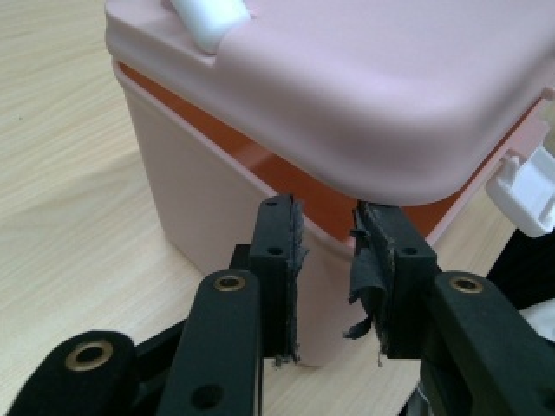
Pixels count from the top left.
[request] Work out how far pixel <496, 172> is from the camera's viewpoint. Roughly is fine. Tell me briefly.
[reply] 158 mm or so.
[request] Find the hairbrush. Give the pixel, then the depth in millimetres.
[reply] I can't see the hairbrush here.
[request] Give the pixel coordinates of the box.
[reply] <361, 85>
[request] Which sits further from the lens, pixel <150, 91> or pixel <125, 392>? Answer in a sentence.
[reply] Pixel <150, 91> is more distant.
